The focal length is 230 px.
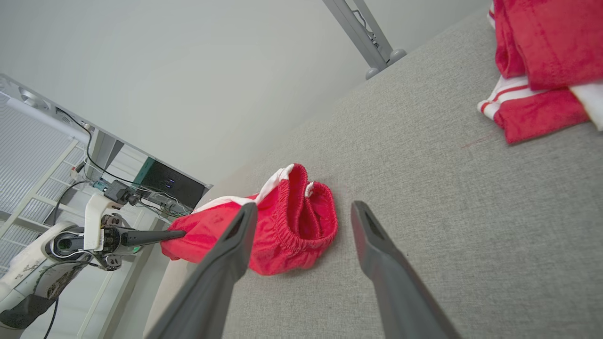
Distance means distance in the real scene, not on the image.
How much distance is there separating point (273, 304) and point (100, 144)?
1.36m

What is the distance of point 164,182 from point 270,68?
158.3cm

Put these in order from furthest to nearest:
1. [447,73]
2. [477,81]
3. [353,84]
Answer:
[353,84] → [447,73] → [477,81]

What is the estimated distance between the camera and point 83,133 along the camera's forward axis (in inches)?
47.32

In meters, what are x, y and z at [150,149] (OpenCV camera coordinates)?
(-0.689, -0.177, 1.053)

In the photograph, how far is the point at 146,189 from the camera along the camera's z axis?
1.67m

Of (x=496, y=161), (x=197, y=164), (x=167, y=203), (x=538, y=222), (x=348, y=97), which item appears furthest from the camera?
(x=167, y=203)

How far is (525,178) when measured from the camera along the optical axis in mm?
148

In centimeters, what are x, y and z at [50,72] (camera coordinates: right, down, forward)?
(-87.2, -40.6, 75.8)

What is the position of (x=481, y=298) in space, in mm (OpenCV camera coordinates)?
(110, 67, 138)

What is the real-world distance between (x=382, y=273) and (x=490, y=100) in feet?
0.66

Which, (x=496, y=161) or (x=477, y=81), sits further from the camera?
(x=477, y=81)

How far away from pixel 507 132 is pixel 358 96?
9.31 inches

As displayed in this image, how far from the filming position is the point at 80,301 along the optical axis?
73.72 inches

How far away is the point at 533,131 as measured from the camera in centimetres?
15.1

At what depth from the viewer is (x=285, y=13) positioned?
546mm

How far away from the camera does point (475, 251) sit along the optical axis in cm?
15.0

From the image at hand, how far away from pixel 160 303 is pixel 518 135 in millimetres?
677

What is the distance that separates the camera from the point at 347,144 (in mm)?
300

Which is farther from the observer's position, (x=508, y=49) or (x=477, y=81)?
(x=477, y=81)

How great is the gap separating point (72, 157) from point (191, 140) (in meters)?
1.98

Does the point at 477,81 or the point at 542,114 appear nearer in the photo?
the point at 542,114

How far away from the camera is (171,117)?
2.865ft
